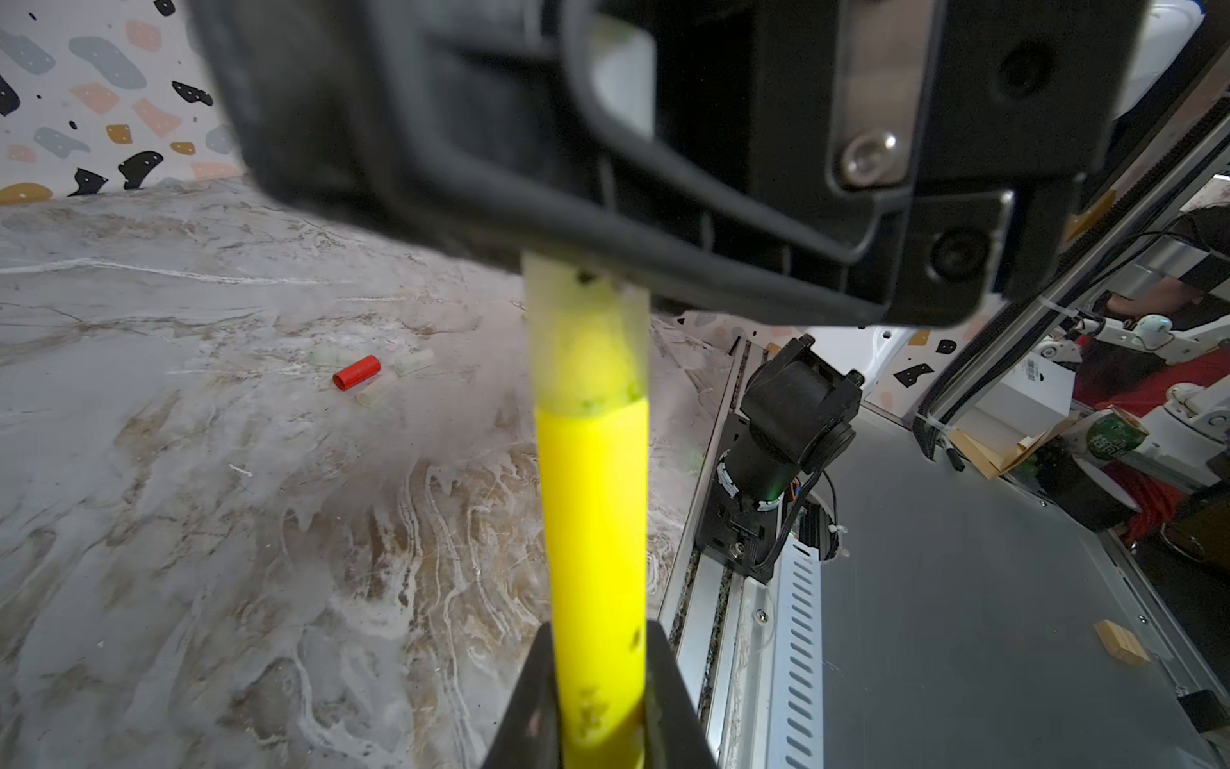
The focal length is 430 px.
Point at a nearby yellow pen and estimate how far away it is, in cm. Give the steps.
Location: (593, 520)
Edges: (543, 515), (648, 507)
Span in pixels = √((648 − 543)² + (515 − 507)²) = 105 px
Physical span ≈ 1.5 cm
Depth = focal length × physical span ÷ span in pixels = 430 × 1.5 ÷ 105 = 6.1 cm
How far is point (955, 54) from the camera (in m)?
0.067
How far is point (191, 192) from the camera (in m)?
0.524
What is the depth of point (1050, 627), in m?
0.451
